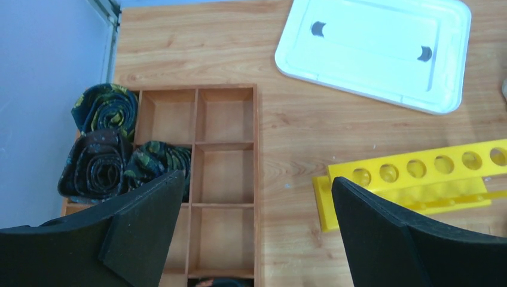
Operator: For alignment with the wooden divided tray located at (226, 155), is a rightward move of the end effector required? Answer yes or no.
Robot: no
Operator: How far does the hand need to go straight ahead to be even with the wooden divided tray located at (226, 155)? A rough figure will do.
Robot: roughly 16 cm
